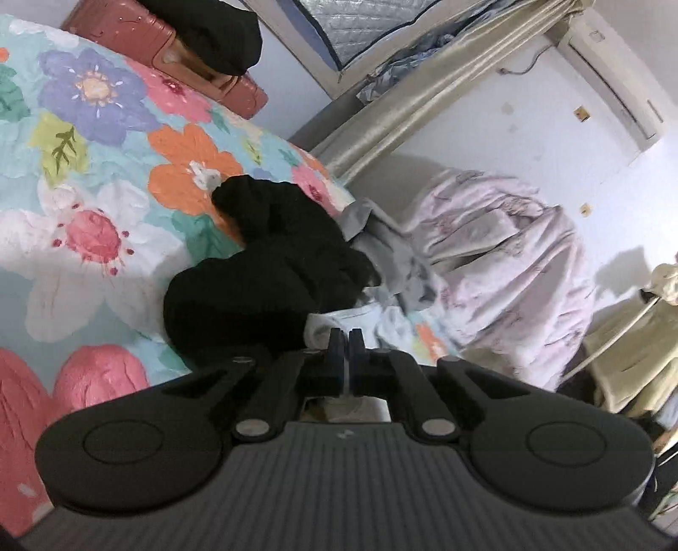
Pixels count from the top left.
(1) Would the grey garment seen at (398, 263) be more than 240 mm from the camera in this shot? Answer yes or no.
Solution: Yes
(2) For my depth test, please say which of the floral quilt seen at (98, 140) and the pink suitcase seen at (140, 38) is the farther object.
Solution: pink suitcase
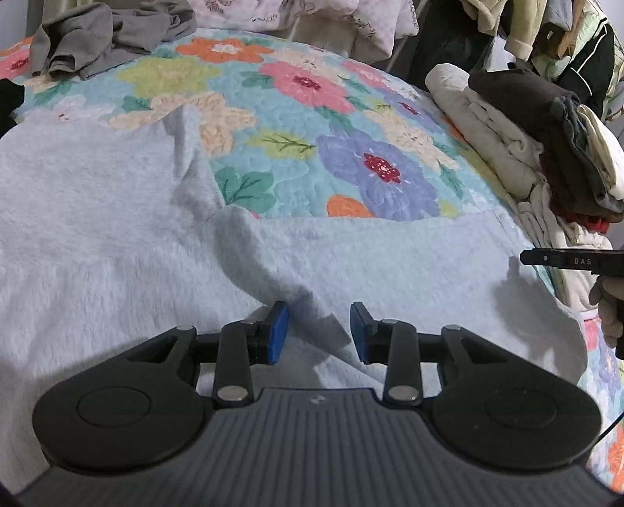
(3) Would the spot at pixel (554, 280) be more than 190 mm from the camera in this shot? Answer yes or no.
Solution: Yes
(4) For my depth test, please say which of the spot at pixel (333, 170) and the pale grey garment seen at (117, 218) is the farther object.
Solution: spot at pixel (333, 170)
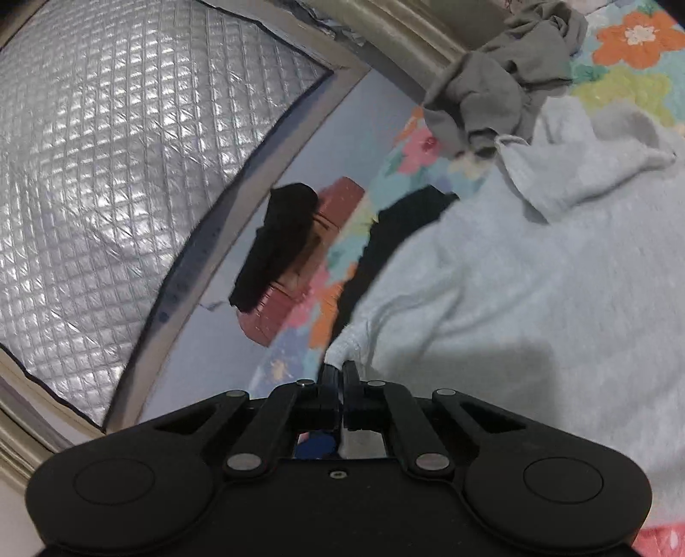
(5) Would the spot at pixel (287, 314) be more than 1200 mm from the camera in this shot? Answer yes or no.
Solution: No
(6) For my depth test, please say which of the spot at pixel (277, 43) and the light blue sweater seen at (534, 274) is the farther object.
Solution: spot at pixel (277, 43)
